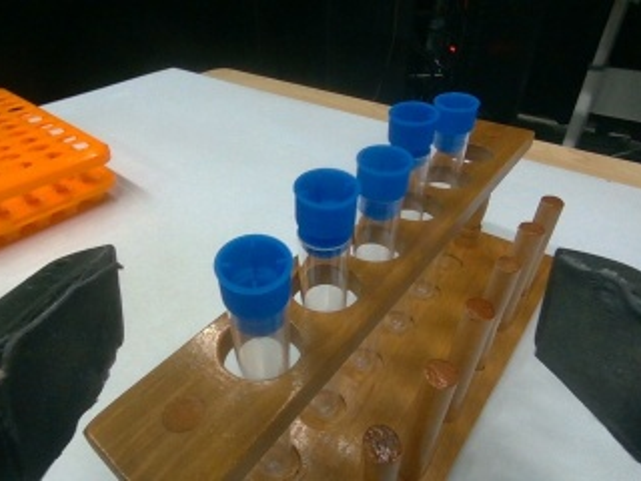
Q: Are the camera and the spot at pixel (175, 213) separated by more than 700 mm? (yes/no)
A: No
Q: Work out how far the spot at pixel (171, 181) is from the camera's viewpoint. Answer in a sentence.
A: I'd estimate 371 mm.
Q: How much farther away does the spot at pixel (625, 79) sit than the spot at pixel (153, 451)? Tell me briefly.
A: 1337 mm behind.
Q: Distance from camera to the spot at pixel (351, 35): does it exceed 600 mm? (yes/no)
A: Yes
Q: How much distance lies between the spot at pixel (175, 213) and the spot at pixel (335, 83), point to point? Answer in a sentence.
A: It's about 1460 mm.
